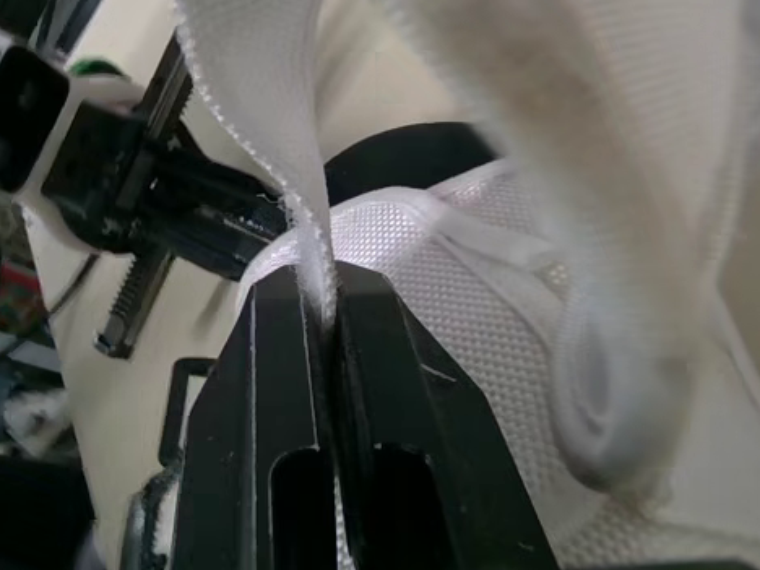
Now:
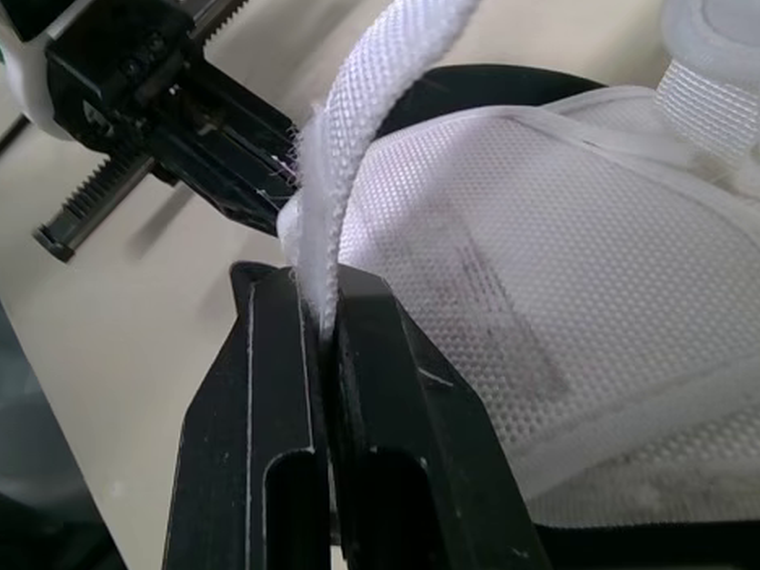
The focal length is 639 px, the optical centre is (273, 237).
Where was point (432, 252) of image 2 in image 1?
hidden
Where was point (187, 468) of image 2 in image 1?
on the gripper
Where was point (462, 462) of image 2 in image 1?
on the gripper
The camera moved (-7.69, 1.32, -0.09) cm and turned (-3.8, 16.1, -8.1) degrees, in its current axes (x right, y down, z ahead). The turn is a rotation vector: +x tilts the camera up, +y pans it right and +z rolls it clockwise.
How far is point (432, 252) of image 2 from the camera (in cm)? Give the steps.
In image 1: hidden, so can't triangulate
Depth by eye ≈ 11.5 cm
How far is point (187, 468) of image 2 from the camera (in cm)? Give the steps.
In image 1: it moves with the camera, so can't triangulate
Depth by eye ≈ 6.2 cm
